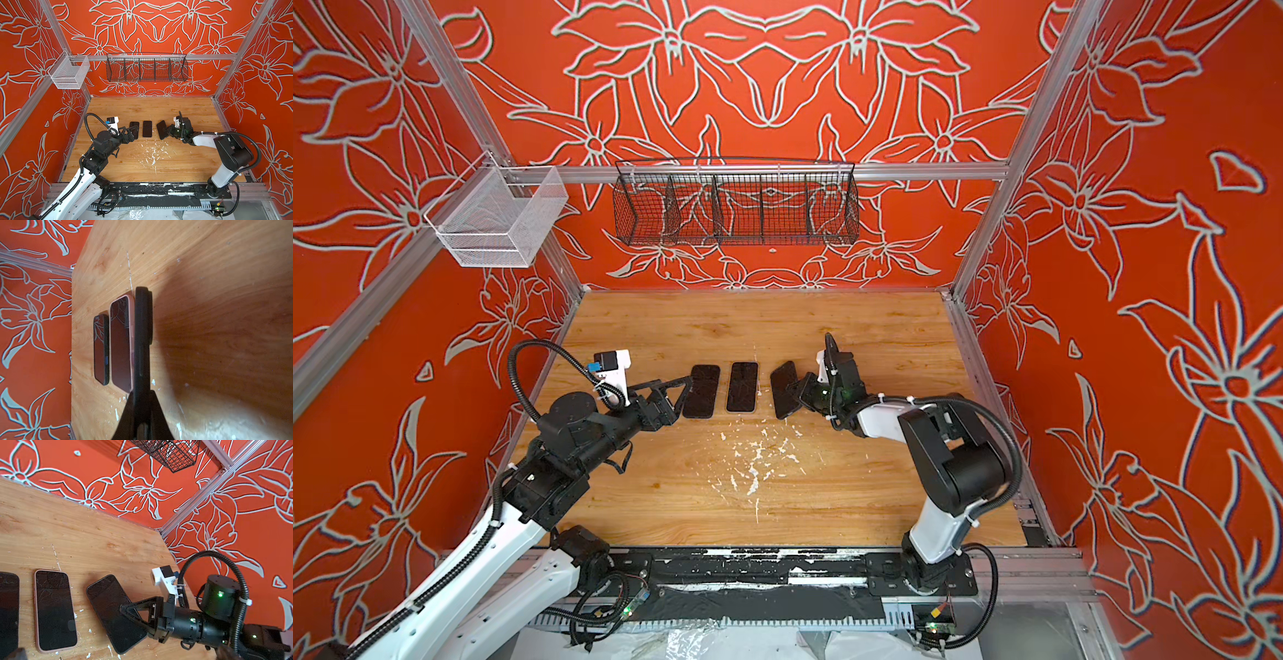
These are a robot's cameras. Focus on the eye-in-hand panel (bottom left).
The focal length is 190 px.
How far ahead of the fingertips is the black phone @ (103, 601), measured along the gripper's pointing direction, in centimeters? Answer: 26.5 centimeters
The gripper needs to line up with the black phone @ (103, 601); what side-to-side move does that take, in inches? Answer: left: 1.2 inches
